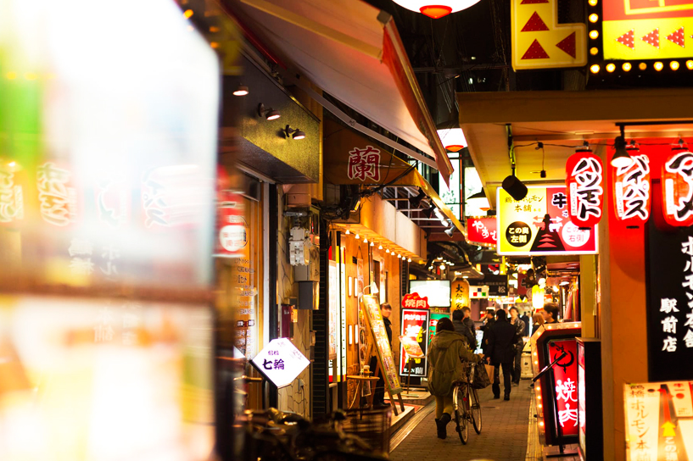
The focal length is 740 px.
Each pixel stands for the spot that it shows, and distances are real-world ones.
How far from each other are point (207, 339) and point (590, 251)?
24.5 feet

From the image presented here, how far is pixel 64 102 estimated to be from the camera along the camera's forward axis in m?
2.93

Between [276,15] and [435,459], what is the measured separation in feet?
24.4

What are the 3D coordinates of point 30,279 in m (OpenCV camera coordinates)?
(-1.13, 0.17, 2.67)

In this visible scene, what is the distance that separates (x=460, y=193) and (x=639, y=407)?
56.8ft

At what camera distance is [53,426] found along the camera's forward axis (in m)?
2.89

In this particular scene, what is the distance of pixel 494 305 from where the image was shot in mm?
57590

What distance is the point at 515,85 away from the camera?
1709 centimetres

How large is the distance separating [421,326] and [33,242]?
1590 centimetres

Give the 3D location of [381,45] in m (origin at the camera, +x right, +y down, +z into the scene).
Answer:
(0.20, -1.07, 4.30)

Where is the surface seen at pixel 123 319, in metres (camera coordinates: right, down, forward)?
(-0.97, 0.39, 3.27)

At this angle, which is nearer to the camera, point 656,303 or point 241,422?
point 241,422

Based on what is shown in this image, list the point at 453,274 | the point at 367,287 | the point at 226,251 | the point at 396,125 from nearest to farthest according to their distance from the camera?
1. the point at 226,251
2. the point at 396,125
3. the point at 367,287
4. the point at 453,274

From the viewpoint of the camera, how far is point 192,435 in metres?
3.39

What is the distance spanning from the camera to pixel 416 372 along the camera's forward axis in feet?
60.6

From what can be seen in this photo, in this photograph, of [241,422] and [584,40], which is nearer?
[241,422]

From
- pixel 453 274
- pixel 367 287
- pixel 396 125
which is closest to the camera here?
pixel 396 125

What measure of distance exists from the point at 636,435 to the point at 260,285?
214 inches

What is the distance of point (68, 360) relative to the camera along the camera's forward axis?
292 cm

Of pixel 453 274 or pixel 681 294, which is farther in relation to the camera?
pixel 453 274

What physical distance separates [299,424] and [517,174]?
7515 millimetres

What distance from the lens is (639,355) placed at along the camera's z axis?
7.10 meters

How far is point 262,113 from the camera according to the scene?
788 cm
